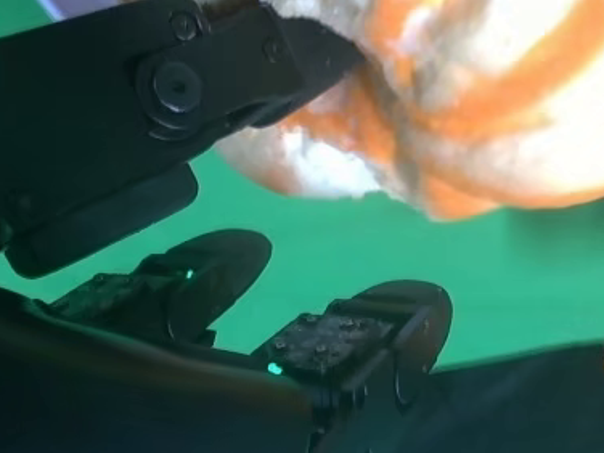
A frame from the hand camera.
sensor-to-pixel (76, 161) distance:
7.5 centimetres
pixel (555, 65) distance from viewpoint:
8.4 centimetres
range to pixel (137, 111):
7.9 centimetres
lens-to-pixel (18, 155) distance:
7.1 centimetres
